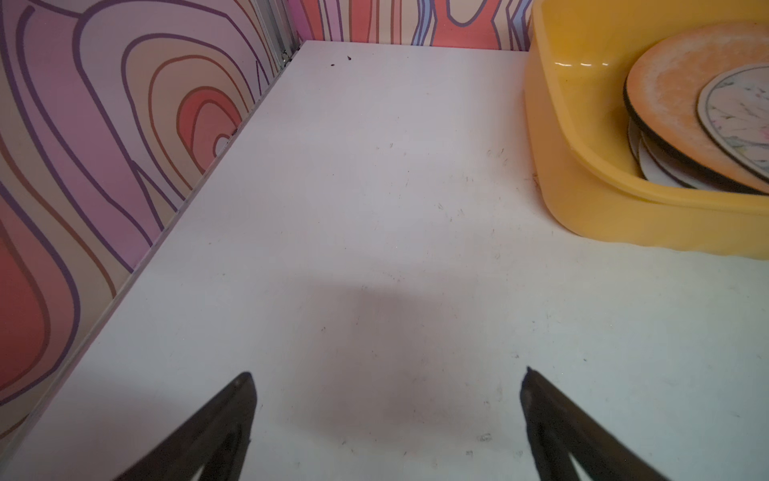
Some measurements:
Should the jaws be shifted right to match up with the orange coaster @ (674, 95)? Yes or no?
Yes.

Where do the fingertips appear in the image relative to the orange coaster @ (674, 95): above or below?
In the image, the fingertips are below the orange coaster @ (674, 95).

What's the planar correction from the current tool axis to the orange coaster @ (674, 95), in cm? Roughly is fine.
You'd move 25cm right and 9cm up.

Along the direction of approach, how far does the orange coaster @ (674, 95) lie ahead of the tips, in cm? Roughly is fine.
20cm in the pointing direction.

